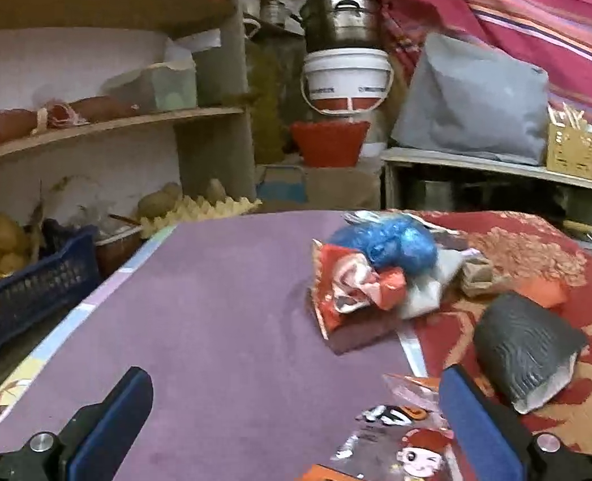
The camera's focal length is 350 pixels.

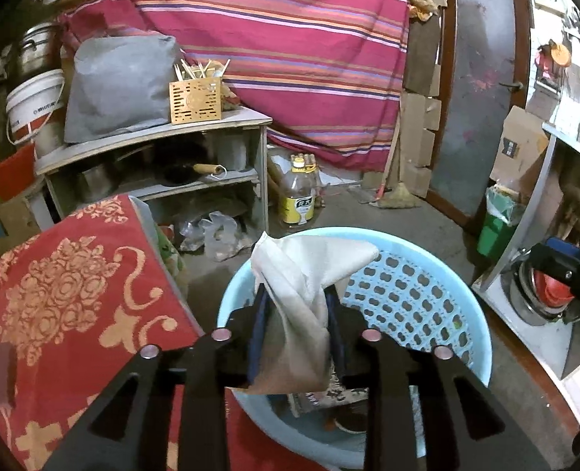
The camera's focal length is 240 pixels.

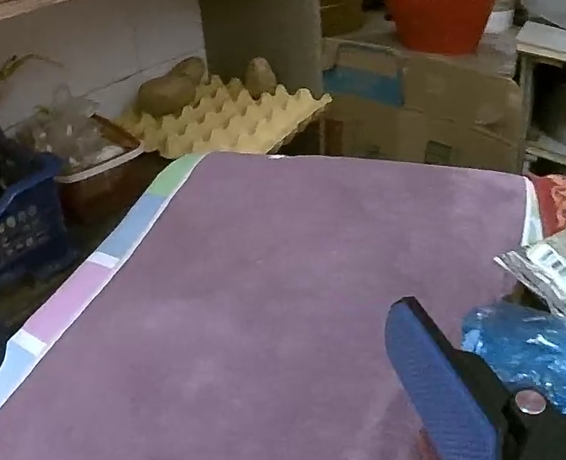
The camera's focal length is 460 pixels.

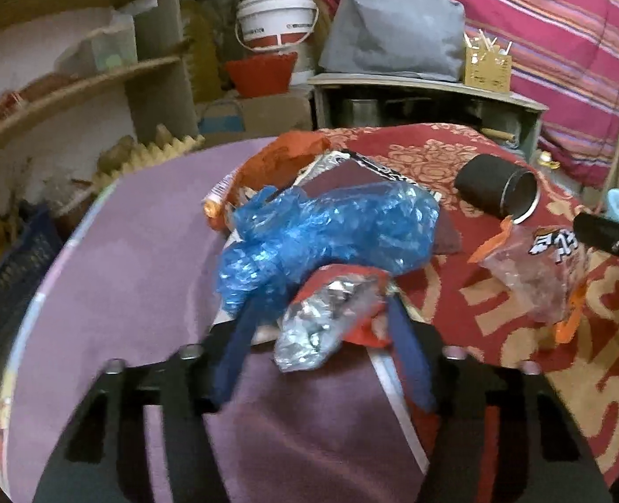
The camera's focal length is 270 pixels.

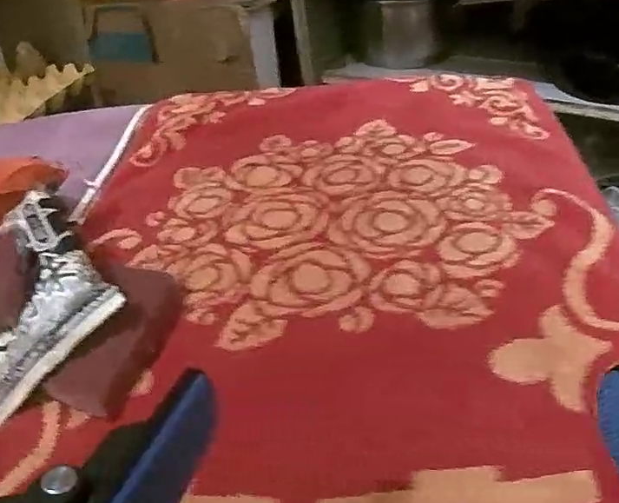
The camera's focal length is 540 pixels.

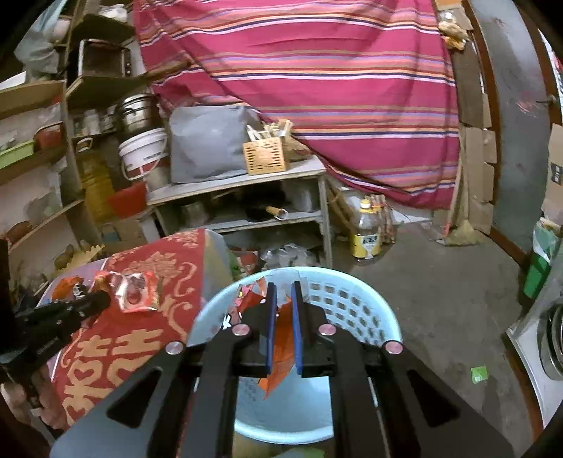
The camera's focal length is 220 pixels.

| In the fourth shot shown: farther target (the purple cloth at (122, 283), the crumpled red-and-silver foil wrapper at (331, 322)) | the purple cloth |
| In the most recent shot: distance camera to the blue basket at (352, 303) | 28.8 cm |
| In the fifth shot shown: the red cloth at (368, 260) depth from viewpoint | 27.5 cm |
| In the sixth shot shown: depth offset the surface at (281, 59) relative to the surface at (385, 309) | 61.9 cm |
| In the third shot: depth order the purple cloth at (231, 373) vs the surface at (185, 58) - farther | the surface at (185, 58) |
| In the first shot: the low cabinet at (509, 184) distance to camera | 92.3 cm |
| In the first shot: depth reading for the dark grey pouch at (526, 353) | 17.8 cm |
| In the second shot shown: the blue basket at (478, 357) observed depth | 14.7 cm |
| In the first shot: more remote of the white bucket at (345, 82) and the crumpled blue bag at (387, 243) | the white bucket |
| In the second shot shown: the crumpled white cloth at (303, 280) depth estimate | 10.8 cm |
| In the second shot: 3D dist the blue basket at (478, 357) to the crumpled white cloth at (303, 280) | 19.4 cm |
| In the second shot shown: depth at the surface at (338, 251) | 11.9 cm |
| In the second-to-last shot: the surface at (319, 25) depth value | 79.5 cm |
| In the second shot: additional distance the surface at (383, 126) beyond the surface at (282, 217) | 18.6 cm |
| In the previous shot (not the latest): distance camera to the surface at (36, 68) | 79.3 cm |
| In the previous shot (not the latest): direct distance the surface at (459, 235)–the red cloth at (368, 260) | 5.0 cm |
